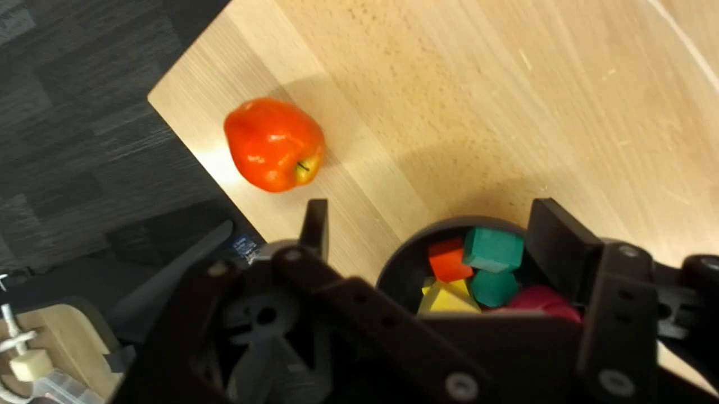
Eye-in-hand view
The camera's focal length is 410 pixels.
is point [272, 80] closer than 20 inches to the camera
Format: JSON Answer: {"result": true}
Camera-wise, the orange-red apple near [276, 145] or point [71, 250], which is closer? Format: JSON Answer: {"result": "orange-red apple near [276, 145]"}
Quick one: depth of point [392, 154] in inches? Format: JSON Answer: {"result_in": 14.8}
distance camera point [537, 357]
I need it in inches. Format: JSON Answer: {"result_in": 3.2}
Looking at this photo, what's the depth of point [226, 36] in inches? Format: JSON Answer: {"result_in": 14.6}
